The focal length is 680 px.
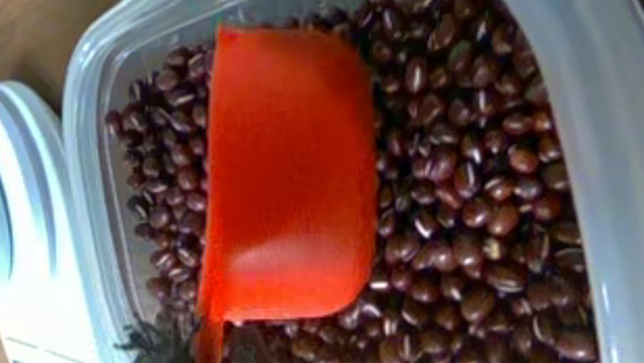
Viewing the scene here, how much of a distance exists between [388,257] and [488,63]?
5.1 centimetres

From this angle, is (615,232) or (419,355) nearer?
(615,232)

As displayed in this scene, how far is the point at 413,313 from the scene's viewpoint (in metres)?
0.161

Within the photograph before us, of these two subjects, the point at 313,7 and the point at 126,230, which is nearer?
the point at 313,7

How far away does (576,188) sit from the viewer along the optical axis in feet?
0.305

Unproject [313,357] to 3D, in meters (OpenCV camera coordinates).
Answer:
(-0.003, 0.044, 0.178)

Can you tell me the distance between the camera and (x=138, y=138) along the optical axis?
19.3cm

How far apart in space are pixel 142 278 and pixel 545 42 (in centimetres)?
14.7

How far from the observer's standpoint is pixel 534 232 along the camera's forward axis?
151 millimetres

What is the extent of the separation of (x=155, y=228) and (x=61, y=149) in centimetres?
17.3

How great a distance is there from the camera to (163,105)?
0.186 meters

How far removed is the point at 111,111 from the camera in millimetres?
193

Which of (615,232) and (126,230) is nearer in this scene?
(615,232)

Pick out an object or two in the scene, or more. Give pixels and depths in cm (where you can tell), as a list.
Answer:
- red-brown beans (472, 218): 15.2 cm
- orange scoop (284, 174)

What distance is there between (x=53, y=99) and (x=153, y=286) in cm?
21.5

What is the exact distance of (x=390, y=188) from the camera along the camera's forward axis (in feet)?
0.536

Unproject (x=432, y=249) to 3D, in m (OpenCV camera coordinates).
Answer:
(0.024, 0.015, 0.158)

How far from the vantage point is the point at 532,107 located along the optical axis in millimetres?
148
